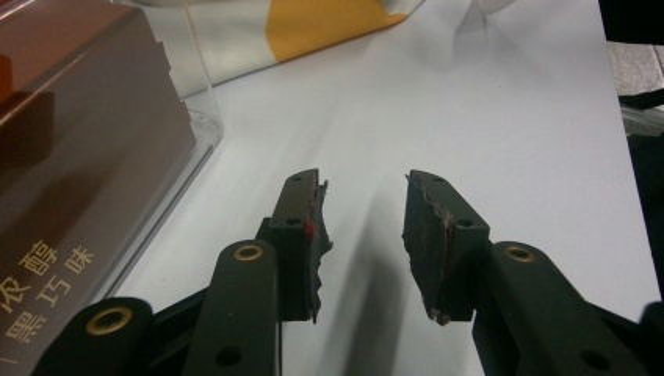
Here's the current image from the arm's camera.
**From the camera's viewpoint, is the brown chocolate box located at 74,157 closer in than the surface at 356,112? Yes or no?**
Yes

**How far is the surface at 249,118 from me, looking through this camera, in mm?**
156 mm

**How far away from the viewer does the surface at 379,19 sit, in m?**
0.187 m

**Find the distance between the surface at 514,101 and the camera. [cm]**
17.1 cm

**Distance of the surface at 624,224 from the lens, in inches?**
5.2 in

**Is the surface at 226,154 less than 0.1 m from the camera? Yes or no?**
No

